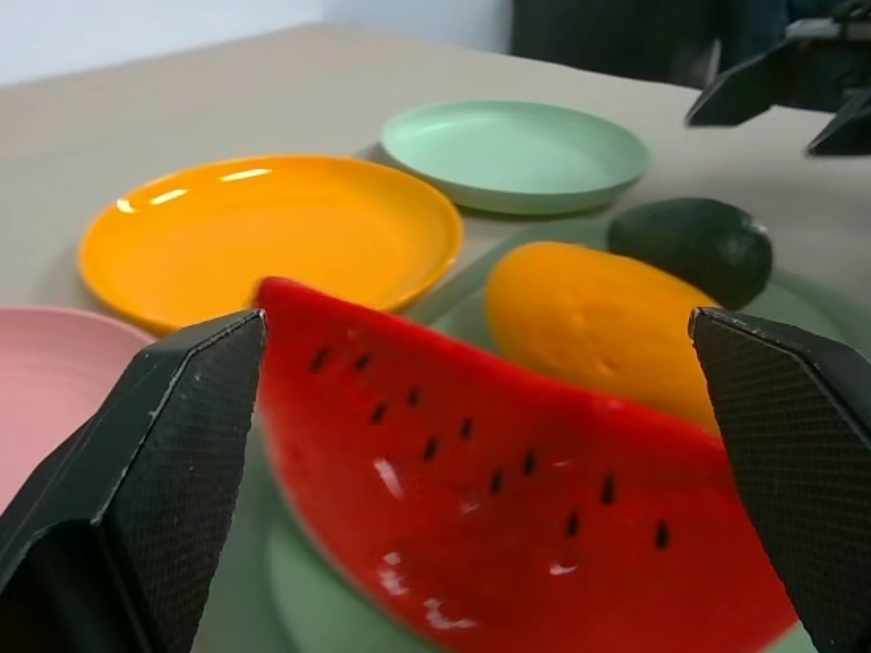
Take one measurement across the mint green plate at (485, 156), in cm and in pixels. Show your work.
Real size: about 19.0 cm
Opposite edges: (385, 152), (649, 163)
Size in the image = sqrt((649 - 385)^2 + (163 - 152)^2) = 264 px
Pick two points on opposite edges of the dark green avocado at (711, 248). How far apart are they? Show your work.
Real size: about 6.6 cm
Opposite edges: (632, 209), (768, 276)
Size in the image = sqrt((768 - 632)^2 + (276 - 209)^2) = 152 px
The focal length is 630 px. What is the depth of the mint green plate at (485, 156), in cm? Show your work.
Depth = focal length * real size / size in the image = 630 * 19.0 / 264 = 45.3 cm
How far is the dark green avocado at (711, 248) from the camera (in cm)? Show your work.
Depth = focal length * real size / size in the image = 630 * 6.6 / 152 = 27.4 cm
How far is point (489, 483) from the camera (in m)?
0.150
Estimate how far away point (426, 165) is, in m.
0.470
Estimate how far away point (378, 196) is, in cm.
40.2
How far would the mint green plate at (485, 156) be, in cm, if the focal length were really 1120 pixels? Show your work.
Depth = focal length * real size / size in the image = 1120 * 19.0 / 264 = 80.6 cm
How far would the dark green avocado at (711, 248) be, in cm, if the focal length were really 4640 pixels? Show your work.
Depth = focal length * real size / size in the image = 4640 * 6.6 / 152 = 201.5 cm
